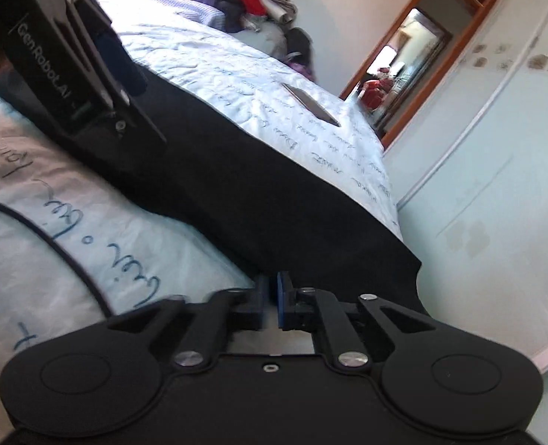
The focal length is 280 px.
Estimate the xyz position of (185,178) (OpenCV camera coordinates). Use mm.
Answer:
(-59, -30, 178)

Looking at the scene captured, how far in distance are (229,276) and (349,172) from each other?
0.832ft

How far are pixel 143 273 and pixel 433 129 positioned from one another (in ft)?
4.322

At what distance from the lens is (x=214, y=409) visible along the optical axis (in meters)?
0.043

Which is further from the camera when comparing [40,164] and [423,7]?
[423,7]

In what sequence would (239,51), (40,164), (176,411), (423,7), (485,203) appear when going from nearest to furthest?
(176,411)
(40,164)
(485,203)
(239,51)
(423,7)

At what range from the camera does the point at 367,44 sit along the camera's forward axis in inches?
81.33

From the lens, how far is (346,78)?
232.3cm

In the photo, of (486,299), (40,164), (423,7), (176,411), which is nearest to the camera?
(176,411)

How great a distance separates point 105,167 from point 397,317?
172 mm

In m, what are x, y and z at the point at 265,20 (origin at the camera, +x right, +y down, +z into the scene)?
(-0.072, -1.680, 1.859)

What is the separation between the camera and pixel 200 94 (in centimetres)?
30.3

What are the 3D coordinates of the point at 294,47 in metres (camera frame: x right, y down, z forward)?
(0.179, -1.538, 2.087)

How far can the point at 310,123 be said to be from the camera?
0.422m

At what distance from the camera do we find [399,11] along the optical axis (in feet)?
5.838

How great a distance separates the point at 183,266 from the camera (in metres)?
0.139

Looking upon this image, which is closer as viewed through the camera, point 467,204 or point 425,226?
point 467,204

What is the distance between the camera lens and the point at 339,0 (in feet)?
6.153

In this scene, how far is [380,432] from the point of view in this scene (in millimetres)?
36

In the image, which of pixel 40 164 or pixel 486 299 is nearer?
pixel 40 164

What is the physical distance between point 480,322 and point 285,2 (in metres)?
2.465

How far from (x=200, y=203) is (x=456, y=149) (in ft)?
3.023

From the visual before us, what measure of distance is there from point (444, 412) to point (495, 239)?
58.0 cm
